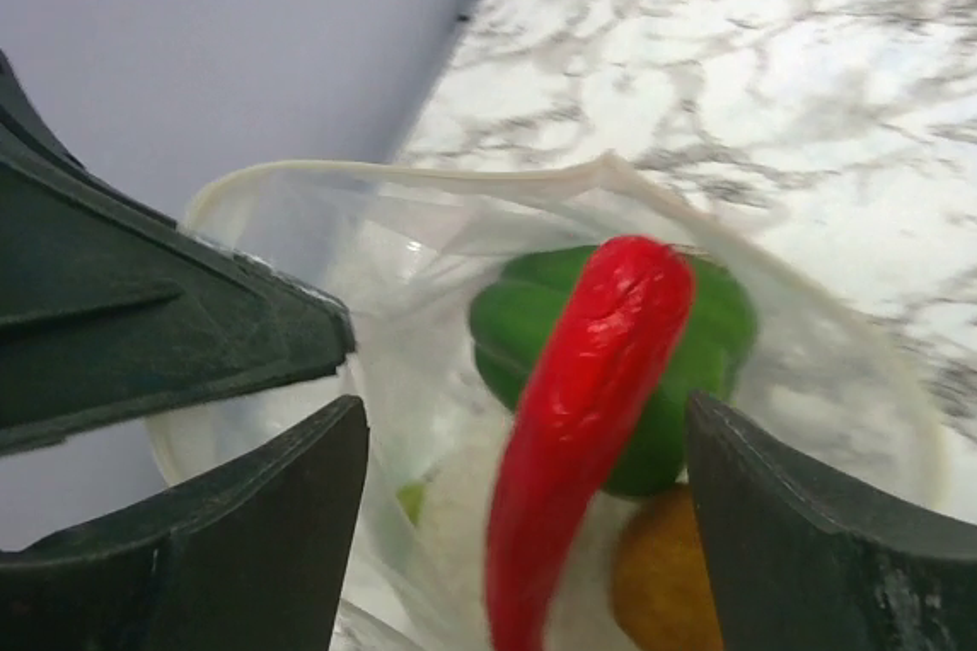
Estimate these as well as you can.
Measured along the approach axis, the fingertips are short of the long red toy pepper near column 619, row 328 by 2.2 centimeters.
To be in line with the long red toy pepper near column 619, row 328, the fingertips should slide 2.3 centimeters right.
